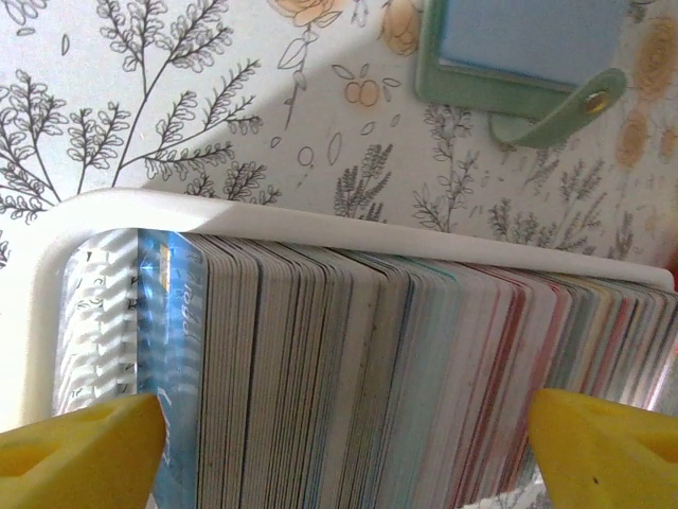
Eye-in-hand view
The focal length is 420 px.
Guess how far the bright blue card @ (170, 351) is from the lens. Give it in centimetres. 9.6 cm
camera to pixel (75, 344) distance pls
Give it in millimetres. 123 mm
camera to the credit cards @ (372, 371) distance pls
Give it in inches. 4.2 in
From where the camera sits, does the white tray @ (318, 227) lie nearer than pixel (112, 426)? no
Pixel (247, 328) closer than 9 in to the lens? yes
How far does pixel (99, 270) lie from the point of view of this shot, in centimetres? 12.1 cm
